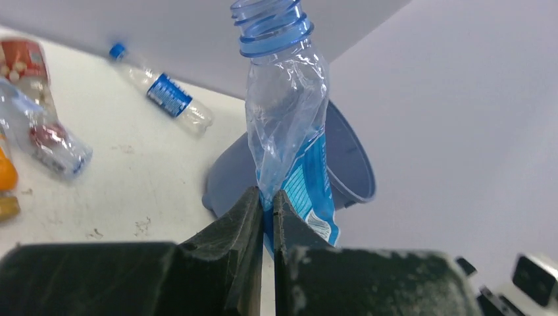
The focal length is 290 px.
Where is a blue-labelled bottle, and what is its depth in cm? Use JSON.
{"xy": [152, 81], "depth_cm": 57.3}
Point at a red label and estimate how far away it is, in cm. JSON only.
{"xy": [22, 59], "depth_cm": 37.3}
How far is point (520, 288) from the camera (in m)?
0.310
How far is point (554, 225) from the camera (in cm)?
59.4
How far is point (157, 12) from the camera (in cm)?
52.5
